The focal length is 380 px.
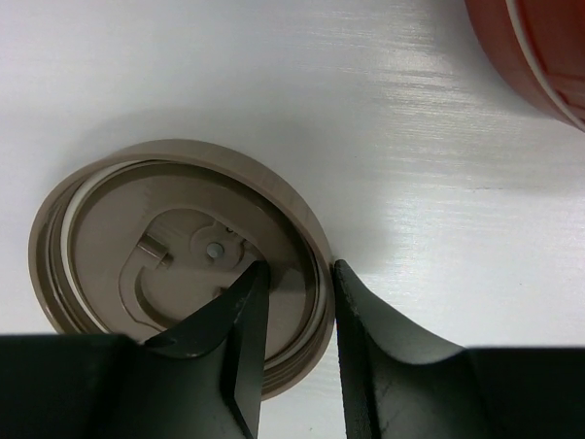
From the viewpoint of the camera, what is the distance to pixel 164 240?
14.3 centimetres

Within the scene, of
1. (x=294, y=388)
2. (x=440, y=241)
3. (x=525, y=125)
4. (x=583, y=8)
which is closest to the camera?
(x=583, y=8)

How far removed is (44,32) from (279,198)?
9.1cm

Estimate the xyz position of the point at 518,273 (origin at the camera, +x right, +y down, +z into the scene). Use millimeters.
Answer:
(85, 20, 141)

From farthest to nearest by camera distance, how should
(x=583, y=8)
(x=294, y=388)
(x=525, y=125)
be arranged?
(x=294, y=388), (x=525, y=125), (x=583, y=8)

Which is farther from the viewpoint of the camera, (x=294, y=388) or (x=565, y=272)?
(x=294, y=388)

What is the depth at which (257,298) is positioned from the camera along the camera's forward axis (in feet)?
0.337

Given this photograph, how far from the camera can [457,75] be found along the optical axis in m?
0.114

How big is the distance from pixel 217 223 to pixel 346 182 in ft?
0.159

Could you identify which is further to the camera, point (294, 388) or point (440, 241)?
point (294, 388)

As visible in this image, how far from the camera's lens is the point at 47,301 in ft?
0.491

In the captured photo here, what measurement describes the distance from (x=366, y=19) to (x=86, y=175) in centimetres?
10.3

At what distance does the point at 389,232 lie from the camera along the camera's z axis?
0.455ft

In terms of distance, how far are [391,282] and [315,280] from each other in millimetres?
31

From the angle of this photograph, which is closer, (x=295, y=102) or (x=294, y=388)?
(x=295, y=102)

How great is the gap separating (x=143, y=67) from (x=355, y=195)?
0.082 meters

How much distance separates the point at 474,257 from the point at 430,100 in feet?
0.201

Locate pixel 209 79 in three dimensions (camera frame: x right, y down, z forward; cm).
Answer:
(-2.7, -4.5, 12.1)

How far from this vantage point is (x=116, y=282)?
0.493 feet

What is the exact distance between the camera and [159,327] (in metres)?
0.158

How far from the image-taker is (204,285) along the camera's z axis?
0.152 meters

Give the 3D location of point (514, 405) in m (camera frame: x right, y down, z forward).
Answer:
(0.018, 0.015, 0.030)

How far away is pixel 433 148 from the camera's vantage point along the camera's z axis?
4.88 inches
